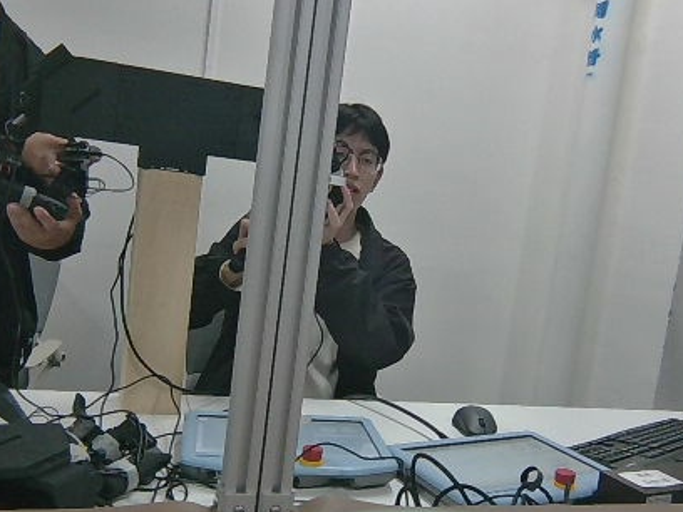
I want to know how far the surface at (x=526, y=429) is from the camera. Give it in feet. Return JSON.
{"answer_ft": 4.6}
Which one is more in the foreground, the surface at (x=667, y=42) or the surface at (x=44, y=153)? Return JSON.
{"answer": "surface at (x=44, y=153)"}
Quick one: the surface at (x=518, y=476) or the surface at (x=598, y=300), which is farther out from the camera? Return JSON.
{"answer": "surface at (x=598, y=300)"}
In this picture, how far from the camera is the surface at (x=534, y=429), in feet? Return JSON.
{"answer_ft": 4.7}
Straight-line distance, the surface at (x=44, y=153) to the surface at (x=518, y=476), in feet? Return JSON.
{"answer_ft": 3.1}
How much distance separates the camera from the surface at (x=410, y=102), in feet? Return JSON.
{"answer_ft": 9.0}
